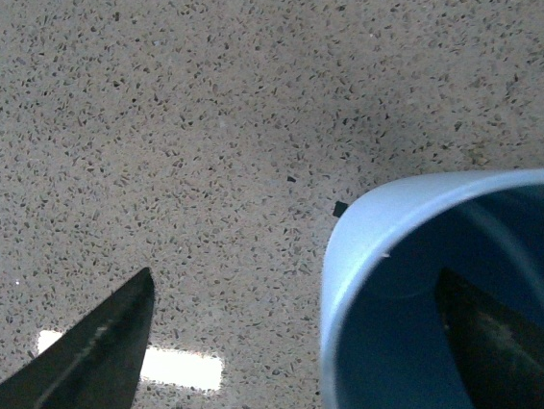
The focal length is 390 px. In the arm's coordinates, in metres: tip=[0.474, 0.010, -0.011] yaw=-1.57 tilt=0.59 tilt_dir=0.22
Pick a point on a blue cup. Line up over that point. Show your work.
Blue cup: pixel (351, 283)
Going straight down, the gripper lands at: (294, 256)
Offset right in the picture ≈ 0.012 m
Offset up in the picture ≈ 0.006 m (measured in the arm's xy plane; from this camera angle, the point appears below the landing spot)
Picture right, in the arm's axes = (cos(yaw), sin(yaw)) = (cos(-1.57), sin(-1.57)) = (0.001, -1.000)
Picture up, in the arm's axes = (-sin(yaw), cos(yaw)) = (1.000, 0.001)
Move = offset right × picture right + offset up × picture up = 0.012 × (0.001, -1.000) + 0.006 × (1.000, 0.001) = (0.006, -0.012) m
New position = tip + move = (0.474, 0.010) + (0.006, -0.012) = (0.480, -0.002) m
Length of the move = √(0.006² + (-0.012)²) = 0.013 m
Lined up already (within 0.02 m)? 0.013 < 0.02, so yes
